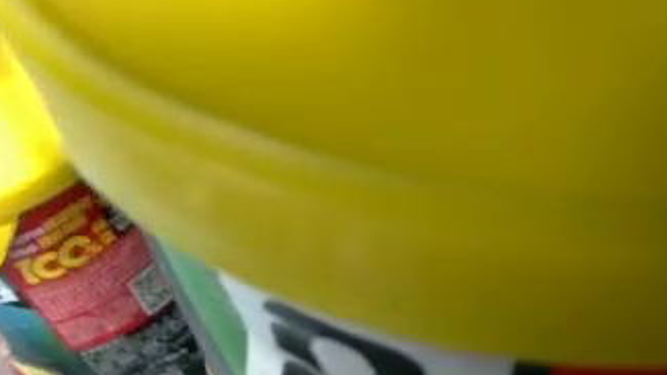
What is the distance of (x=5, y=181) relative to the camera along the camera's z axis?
14.5cm

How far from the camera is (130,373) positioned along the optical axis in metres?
0.186

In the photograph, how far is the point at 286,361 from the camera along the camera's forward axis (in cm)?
4.9

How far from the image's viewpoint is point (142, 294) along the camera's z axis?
0.563 feet
